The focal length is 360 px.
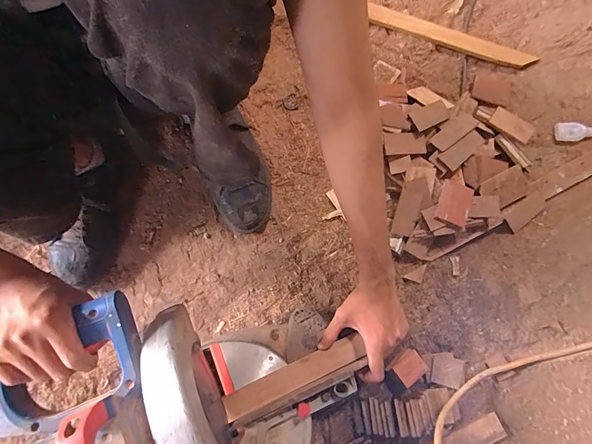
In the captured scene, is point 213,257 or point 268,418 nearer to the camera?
point 268,418

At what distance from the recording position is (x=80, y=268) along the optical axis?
0.57 m

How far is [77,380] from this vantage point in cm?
55.6

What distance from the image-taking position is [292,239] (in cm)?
62.4

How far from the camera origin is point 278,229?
2.064 feet

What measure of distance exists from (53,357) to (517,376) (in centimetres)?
62.2

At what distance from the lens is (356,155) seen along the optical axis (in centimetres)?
41.6

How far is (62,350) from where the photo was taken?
1.139 feet

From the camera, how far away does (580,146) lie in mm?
638

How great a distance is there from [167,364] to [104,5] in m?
0.30

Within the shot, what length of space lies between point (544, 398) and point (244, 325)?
470 mm

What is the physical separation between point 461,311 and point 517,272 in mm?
119

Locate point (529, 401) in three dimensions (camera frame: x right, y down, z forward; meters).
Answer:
(0.352, 0.272, 0.542)

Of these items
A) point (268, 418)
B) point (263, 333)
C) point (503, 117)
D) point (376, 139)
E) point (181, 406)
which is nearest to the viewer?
point (181, 406)

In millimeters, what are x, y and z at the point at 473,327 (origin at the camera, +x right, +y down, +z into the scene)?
(287, 172, 581)

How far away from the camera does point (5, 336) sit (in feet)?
1.11

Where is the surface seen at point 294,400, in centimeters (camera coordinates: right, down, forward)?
(-0.2, 24.3, 48.9)

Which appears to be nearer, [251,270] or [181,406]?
[181,406]

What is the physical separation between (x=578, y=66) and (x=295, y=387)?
0.78 m

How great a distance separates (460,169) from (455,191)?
4.2 cm

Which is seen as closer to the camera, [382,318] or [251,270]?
[382,318]

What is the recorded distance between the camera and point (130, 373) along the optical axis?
14.02 inches

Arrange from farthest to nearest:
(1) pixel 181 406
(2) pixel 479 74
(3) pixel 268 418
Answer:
1. (2) pixel 479 74
2. (3) pixel 268 418
3. (1) pixel 181 406
